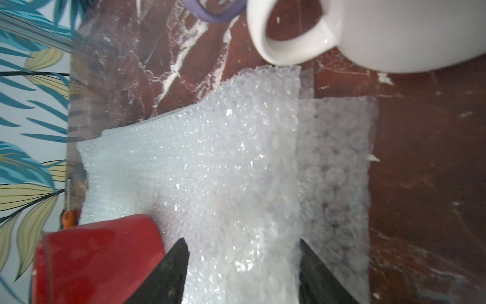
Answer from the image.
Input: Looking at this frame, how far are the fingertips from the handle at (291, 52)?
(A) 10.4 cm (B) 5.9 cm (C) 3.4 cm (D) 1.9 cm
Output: (A) 10.4 cm
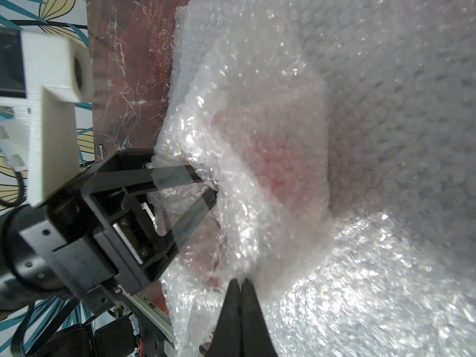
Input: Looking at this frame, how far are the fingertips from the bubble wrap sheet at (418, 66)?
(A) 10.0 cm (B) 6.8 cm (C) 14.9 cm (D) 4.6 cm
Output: (C) 14.9 cm
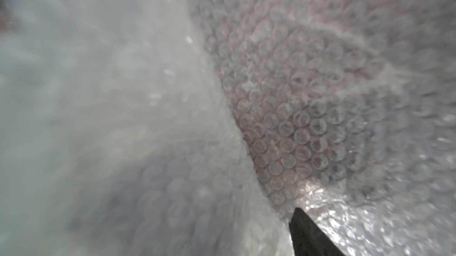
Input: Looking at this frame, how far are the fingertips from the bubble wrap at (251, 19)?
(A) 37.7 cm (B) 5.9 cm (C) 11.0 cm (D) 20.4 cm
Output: (C) 11.0 cm
